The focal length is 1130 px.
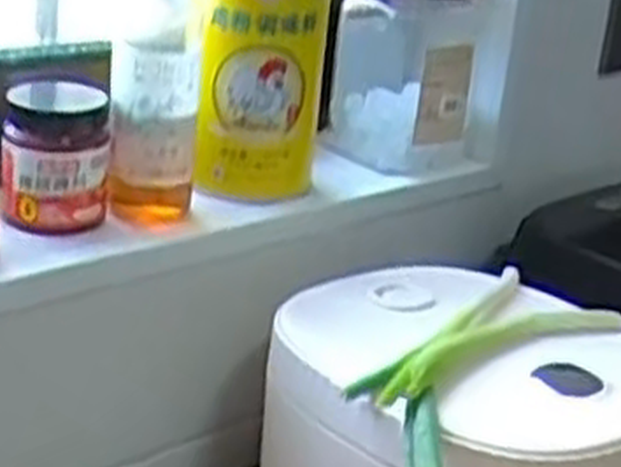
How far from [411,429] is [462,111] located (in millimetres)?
418

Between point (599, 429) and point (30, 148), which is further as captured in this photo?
point (30, 148)

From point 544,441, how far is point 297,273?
269mm

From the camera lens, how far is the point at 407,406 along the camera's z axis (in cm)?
59.1

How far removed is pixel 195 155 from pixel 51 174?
113mm

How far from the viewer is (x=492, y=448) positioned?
57.9cm

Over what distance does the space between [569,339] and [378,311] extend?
11.7 centimetres

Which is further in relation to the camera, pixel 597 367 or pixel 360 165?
pixel 360 165

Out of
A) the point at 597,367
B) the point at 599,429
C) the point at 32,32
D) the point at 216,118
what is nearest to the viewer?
the point at 599,429

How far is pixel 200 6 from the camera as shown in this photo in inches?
30.59

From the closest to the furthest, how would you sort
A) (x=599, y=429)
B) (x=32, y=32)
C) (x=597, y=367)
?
1. (x=599, y=429)
2. (x=597, y=367)
3. (x=32, y=32)

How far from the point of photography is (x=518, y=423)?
23.26 inches

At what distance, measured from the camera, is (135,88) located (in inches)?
28.55

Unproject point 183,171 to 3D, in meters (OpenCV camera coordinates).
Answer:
(-0.086, -0.042, 0.759)

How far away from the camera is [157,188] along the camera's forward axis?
0.756 meters

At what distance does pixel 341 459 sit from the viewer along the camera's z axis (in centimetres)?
64.4

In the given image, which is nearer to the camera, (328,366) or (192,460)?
(328,366)

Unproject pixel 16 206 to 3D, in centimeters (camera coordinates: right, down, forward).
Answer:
(-18.3, -1.7, 69.9)

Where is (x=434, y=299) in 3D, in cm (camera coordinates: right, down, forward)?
(8.0, 4.2, 73.6)

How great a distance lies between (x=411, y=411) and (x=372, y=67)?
44.6 cm

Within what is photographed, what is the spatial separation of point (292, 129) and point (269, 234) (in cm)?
8.0

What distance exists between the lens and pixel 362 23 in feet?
3.103

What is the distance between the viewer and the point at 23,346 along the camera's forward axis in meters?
0.713
